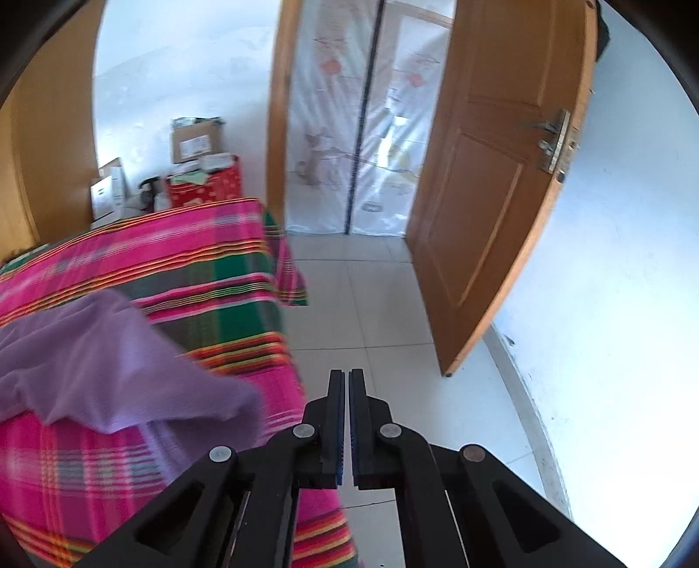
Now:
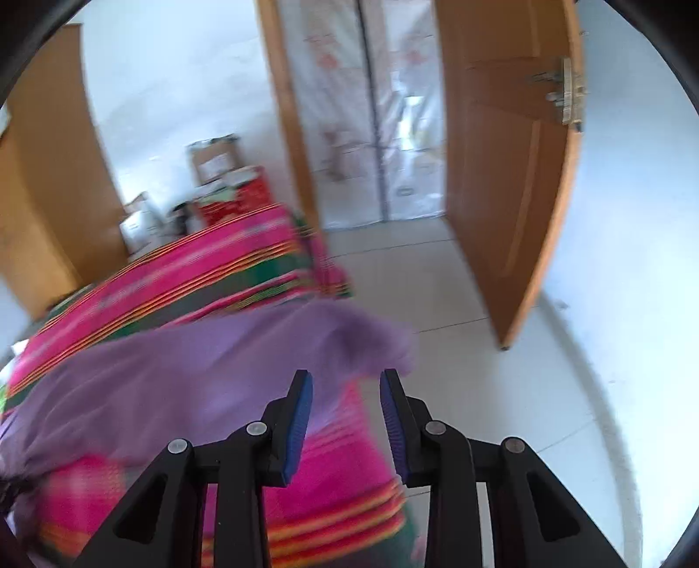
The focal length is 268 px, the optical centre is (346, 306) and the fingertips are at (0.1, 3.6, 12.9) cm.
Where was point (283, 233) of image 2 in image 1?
[255, 230]
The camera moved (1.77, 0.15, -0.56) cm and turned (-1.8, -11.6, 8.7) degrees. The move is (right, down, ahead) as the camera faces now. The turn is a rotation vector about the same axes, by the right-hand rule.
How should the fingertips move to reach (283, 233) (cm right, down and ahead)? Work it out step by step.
In image 1: (255, 230)
Lens distortion: too large to triangulate
Estimated depth ≈ 30.8 cm
Right of the camera ≈ -7.5 cm
Down from the camera ≈ -8.7 cm
From the fingertips = (right, down, depth) - fingertips = (-7.5, -8.7, 30.8) - (0.1, 3.6, 12.9) = (-7.6, -12.3, 17.9) cm
If I closed now, would that point be between the fingertips? no
